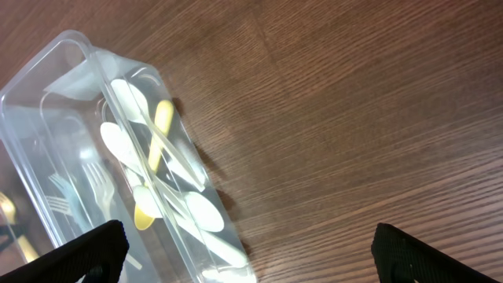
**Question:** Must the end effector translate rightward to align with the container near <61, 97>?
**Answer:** No.

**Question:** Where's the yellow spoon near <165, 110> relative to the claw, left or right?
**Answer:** Left.

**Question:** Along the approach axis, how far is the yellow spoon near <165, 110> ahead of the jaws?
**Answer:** 200mm.

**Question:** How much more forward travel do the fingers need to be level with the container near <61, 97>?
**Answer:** 212mm.

